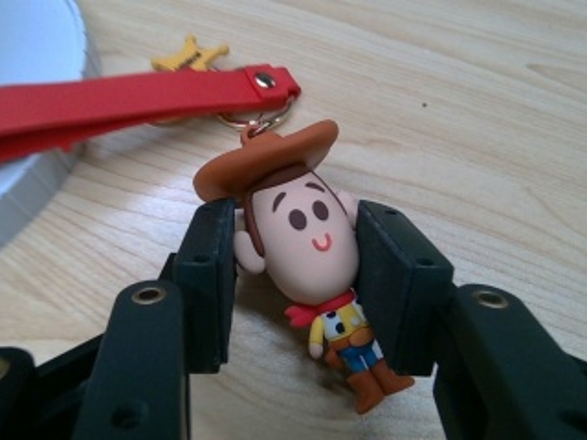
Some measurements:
- Locate a little cowboy toy and estimate the distance from the camera (mm).
- (307, 248), 83 mm
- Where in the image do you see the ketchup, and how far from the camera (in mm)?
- I can't spot any ketchup.
- Estimate how far from the lens the spot at pixel (382, 186) is. (in mm)
- 135 mm
- Where in the image can you see a red strap?
- (103, 105)
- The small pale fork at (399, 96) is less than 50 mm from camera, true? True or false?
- I can't answer that: there isn't a small pale fork in the photo.
